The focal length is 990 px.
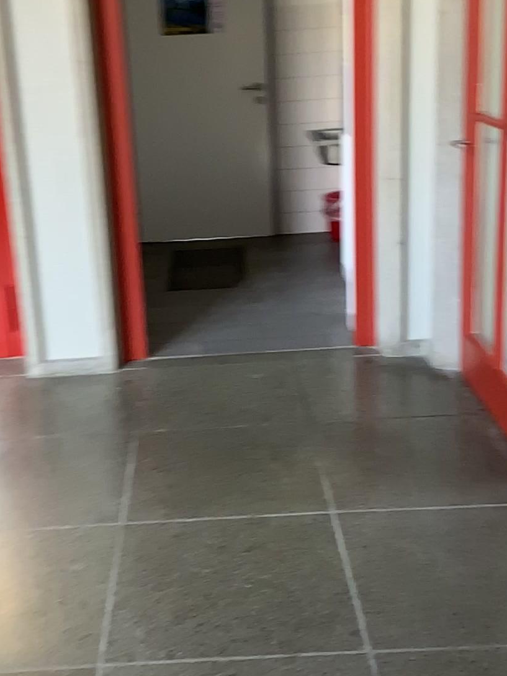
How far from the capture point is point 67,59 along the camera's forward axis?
398 cm

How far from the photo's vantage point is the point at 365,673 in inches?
96.5

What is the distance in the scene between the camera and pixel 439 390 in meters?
4.12

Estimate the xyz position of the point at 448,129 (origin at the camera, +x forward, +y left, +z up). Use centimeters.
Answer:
(379, -74, 80)

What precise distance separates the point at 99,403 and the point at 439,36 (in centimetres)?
199

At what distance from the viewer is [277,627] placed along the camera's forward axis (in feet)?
8.65

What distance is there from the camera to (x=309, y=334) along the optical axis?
4.89 m

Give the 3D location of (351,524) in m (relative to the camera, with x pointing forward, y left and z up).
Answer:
(3.12, -0.30, -0.57)

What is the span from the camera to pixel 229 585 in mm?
2826

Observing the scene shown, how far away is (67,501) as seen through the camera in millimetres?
3317

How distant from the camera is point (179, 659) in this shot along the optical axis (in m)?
2.52

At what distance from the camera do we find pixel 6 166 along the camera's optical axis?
4.24 meters

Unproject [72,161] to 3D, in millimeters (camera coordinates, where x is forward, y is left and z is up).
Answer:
(4116, 766, 744)
